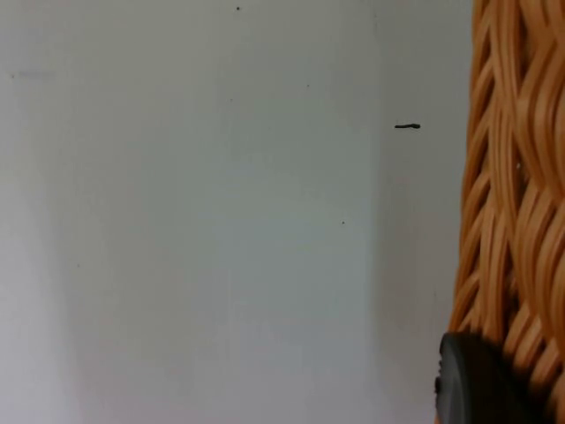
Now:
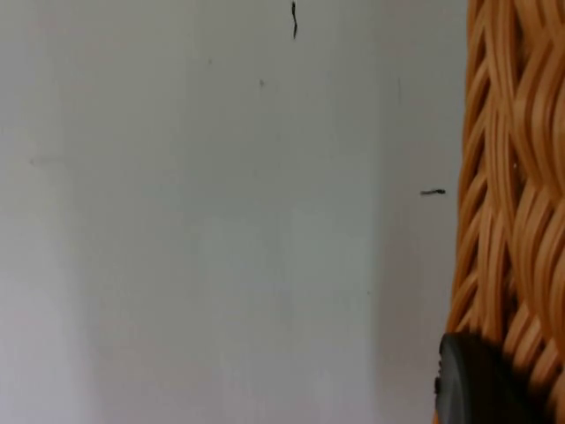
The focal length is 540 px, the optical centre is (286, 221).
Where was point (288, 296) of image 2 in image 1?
[273, 224]
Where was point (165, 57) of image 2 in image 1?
out of view
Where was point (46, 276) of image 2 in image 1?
[35, 193]
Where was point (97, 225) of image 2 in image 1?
[85, 144]
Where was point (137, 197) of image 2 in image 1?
[123, 118]
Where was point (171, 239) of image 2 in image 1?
[158, 162]
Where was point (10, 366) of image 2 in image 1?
[1, 280]
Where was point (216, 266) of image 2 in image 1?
[203, 191]
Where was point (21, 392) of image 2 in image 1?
[13, 307]
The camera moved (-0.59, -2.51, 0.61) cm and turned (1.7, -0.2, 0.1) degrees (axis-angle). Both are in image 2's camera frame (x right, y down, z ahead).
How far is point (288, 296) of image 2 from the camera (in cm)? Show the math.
In image 1: (273, 224)
Lens distortion: small
With the camera's turn undone = (273, 224) rotated by (-1.7, 0.2, -0.1) degrees = (275, 240)
Parallax in y = 240 - 296 = -56 px
Pixels from centre = 240 - 221 = 19 px
Depth = (focal length × move down - pixels from centre × move ahead) / parallax = (540 × (-2.51) - 19 × 0.61) / (-56) = (-1355.4 - 11.59) / (-56) = -1366.99 / (-56) = 24.4 cm
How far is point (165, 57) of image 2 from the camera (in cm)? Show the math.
In image 1: out of view, so can't triangulate
Depth by eye ≈ 20.8 cm
